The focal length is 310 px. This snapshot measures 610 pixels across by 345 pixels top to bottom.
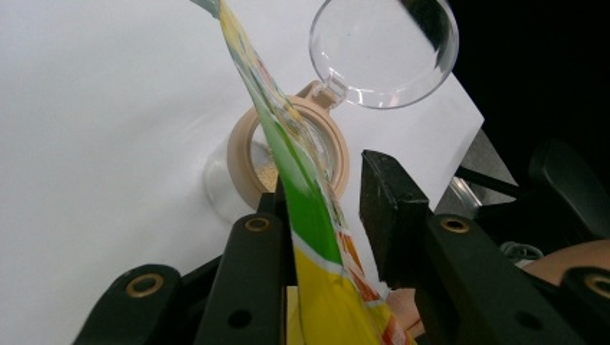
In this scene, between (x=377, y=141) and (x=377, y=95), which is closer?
(x=377, y=95)

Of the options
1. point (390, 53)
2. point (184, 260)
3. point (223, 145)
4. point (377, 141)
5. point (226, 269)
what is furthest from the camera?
point (377, 141)

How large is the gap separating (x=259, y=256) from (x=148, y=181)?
0.669ft

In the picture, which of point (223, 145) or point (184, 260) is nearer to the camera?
point (184, 260)

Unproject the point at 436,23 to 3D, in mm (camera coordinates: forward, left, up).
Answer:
(155, -66, 74)

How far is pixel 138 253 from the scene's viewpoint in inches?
8.80

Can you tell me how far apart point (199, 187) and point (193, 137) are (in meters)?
0.043

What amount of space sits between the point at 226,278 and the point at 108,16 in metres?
0.276

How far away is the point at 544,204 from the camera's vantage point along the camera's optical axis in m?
0.365

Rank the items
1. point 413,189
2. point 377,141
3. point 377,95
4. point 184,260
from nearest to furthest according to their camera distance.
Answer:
point 413,189, point 377,95, point 184,260, point 377,141

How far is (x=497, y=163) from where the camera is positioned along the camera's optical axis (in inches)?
59.04

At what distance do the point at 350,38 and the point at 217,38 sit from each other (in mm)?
162

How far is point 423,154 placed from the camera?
15.22 inches

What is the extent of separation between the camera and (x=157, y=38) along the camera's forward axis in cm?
26.2

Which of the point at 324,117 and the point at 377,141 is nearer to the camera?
the point at 324,117

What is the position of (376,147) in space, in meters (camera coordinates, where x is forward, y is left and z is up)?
(0.353, -0.080, 0.029)

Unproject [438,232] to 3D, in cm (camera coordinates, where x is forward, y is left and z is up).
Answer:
(7.2, -3.1, -1.4)

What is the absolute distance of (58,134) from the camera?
0.706 feet

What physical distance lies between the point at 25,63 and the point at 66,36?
34 millimetres

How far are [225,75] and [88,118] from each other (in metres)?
0.114

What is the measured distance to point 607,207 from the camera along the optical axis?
0.377m

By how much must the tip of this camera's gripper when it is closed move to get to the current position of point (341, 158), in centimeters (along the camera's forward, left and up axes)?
(10.2, -1.5, 1.1)

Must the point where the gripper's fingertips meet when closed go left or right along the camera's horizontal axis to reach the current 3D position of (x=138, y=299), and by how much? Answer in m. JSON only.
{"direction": "left", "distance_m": 0.040}

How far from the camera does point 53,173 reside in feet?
0.688

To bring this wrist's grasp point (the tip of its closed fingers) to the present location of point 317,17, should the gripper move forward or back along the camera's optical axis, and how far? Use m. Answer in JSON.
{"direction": "forward", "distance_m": 0.054}

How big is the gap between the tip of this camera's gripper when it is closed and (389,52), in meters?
0.104

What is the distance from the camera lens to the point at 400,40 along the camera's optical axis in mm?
170
